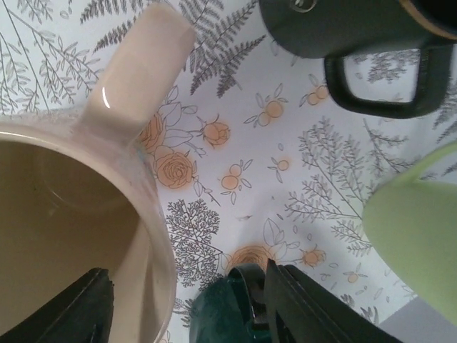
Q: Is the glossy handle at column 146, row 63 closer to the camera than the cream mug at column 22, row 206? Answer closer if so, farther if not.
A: Closer.
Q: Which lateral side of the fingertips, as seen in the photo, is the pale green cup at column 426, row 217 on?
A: Right.
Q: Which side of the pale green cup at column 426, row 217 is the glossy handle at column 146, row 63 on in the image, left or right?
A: Left.
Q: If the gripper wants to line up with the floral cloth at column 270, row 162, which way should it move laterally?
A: Right.
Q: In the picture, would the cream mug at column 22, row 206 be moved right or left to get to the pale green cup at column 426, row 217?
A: Right.
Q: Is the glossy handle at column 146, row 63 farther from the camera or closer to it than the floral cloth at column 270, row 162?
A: Closer.
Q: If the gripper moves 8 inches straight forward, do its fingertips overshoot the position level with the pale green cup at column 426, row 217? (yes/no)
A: Yes.
